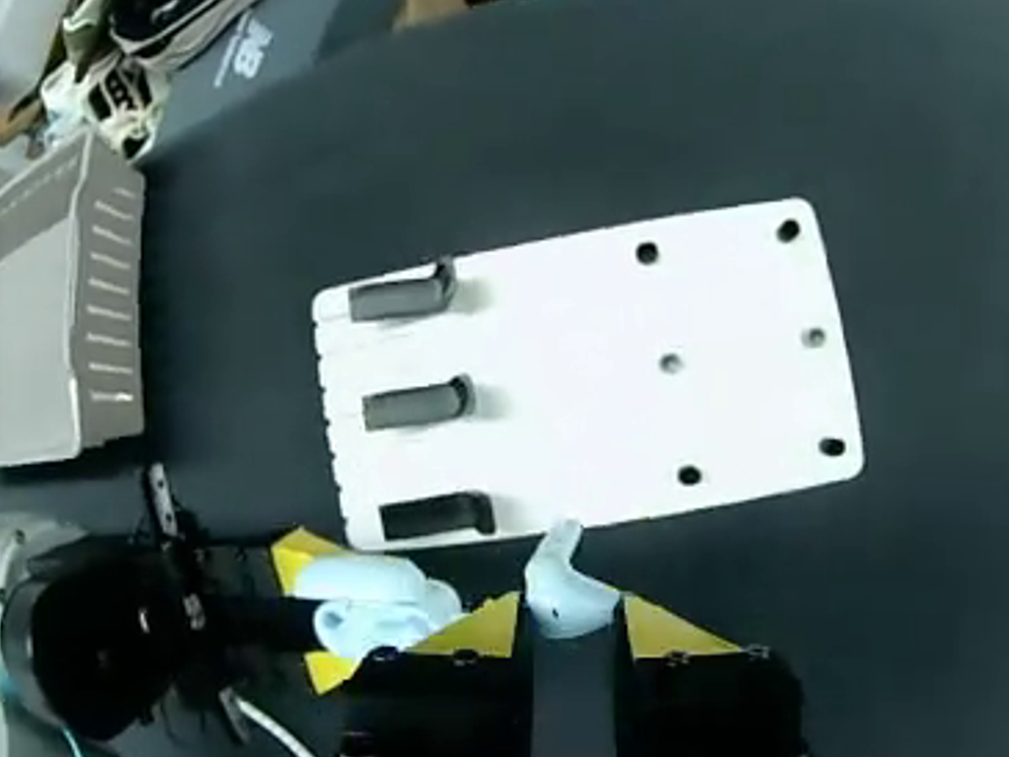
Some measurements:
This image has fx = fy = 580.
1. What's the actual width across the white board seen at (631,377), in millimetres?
156 mm
